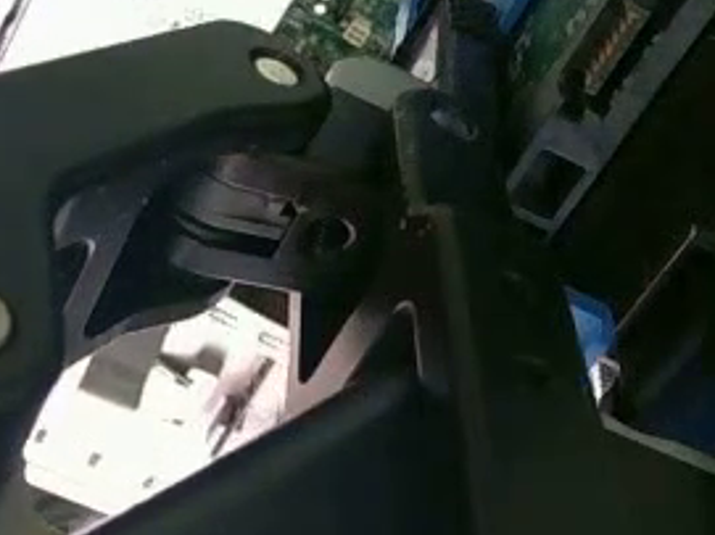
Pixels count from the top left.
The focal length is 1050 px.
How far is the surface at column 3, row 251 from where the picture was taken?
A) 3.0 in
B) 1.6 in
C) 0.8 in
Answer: A
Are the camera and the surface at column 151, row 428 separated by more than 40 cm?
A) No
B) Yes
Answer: B
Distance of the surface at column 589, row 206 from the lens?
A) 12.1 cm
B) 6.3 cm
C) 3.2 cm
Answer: A
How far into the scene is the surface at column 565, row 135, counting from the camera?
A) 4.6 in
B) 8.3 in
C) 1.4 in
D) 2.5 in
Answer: A
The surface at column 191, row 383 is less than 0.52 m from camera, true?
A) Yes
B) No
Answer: B
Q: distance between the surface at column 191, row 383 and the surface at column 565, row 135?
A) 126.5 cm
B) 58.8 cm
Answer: B
